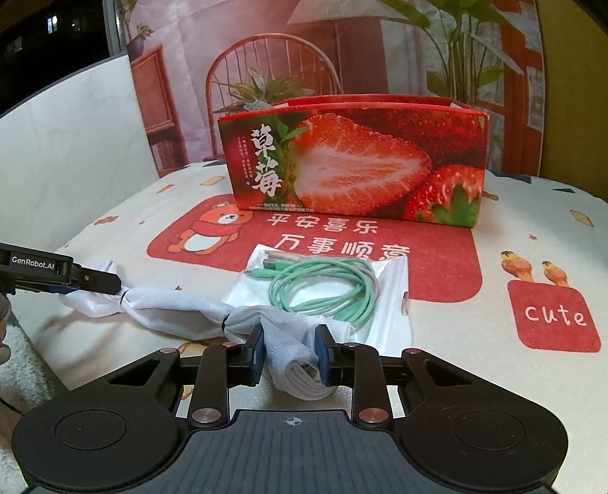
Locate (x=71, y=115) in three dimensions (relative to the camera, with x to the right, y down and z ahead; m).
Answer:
(-0.914, -0.619, 0.777)

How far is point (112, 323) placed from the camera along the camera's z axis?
230 millimetres

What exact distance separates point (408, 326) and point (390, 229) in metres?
0.142

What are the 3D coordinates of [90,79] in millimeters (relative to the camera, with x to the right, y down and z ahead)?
(-842, -770, 757)

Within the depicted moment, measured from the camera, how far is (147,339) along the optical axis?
20.6cm

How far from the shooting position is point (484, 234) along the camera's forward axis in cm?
25.9

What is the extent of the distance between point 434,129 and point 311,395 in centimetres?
25.5

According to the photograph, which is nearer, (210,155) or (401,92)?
(401,92)

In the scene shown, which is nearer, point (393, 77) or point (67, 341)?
point (67, 341)

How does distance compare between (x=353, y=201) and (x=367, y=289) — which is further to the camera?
(x=353, y=201)

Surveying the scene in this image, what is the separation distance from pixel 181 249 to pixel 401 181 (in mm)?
262

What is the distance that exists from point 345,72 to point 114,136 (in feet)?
3.173

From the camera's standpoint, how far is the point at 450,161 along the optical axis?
24.0cm

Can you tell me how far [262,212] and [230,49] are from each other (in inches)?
22.67

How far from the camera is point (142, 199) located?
0.520 meters

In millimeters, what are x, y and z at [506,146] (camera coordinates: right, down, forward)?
(492, -273, 471)

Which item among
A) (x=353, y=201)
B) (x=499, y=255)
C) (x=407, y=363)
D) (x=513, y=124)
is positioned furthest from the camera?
(x=513, y=124)

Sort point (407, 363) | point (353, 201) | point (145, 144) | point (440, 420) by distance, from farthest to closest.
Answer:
point (145, 144), point (353, 201), point (407, 363), point (440, 420)

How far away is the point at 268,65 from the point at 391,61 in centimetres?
31.1

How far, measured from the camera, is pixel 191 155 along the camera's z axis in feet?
2.824

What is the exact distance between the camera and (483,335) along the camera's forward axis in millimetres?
163

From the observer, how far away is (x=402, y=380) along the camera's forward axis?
0.266ft

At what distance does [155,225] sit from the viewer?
39.7 cm
